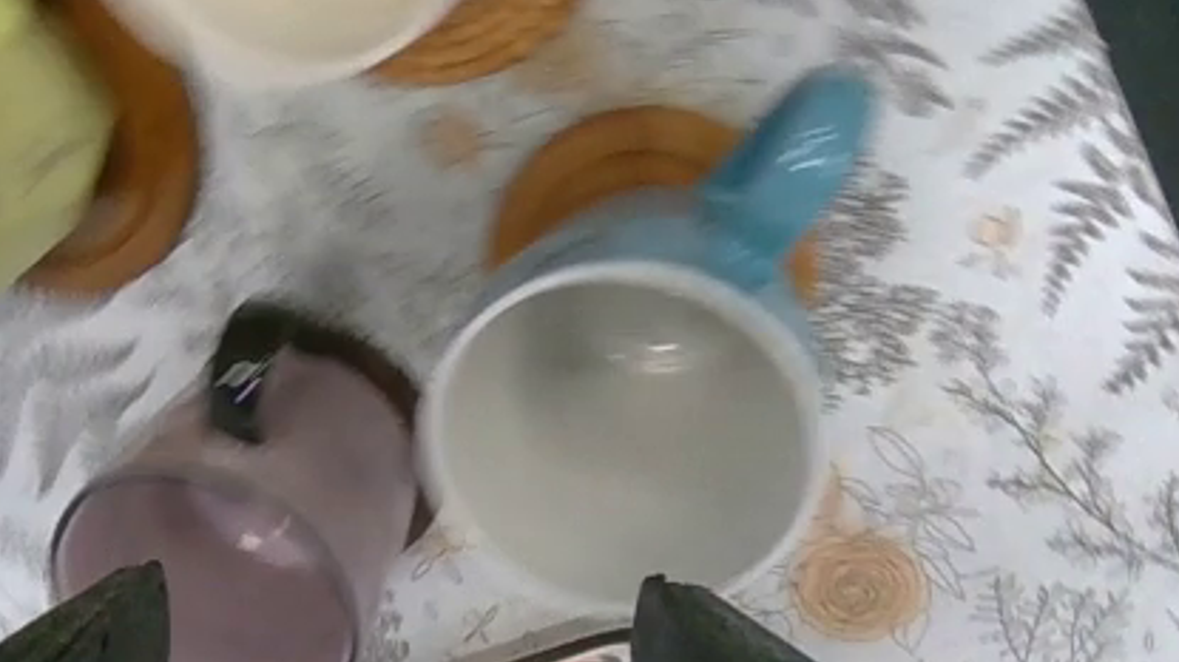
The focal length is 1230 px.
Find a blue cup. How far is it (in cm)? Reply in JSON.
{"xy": [623, 396], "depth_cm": 31.5}
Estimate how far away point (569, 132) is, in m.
0.33
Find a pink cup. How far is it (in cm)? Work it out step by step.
Location: (254, 495)
Endpoints: (152, 428), (370, 618)
Size in pixels = √((370 - 152)² + (618 - 428)²) = 289 px
True size ≈ 7.6 cm
Depth = focal length × true size / size in pixels = 1230 × 7.6 / 289 = 32.3 cm
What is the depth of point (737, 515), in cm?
26.5
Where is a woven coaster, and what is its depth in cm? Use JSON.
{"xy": [512, 12], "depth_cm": 31.9}
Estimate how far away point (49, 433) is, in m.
0.44
